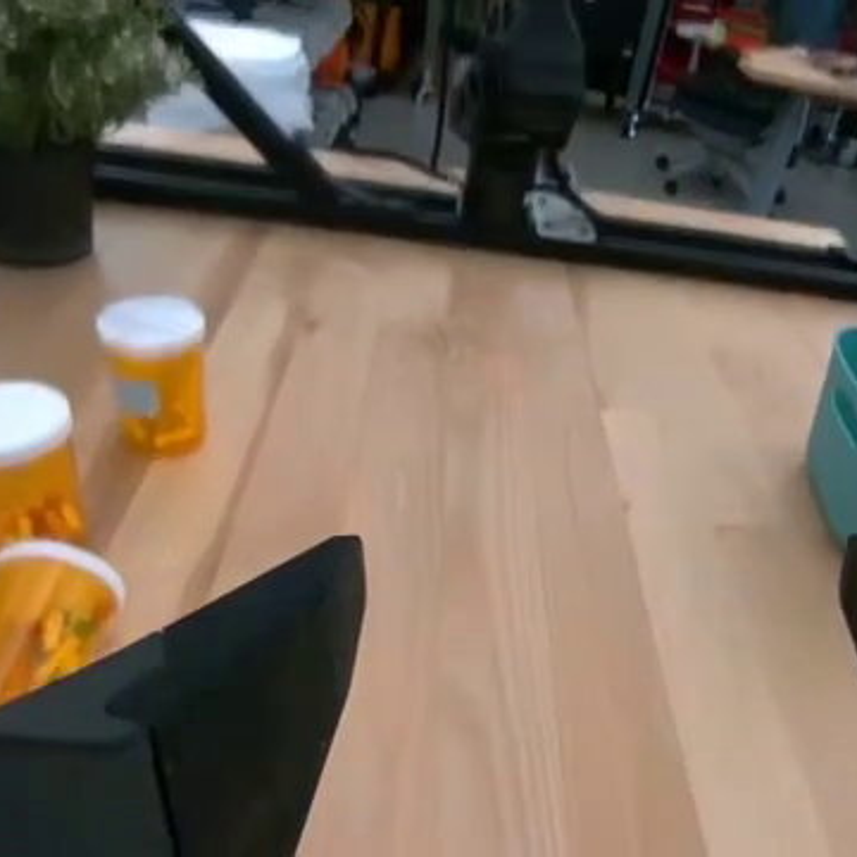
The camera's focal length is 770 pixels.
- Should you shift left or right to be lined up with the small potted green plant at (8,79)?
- Left, as far as I can tell.
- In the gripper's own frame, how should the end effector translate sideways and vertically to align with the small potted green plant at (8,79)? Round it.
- It's 27 cm to the left and 9 cm up in the gripper's frame.
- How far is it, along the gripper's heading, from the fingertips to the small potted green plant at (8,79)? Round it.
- 32 cm from the fingertips.
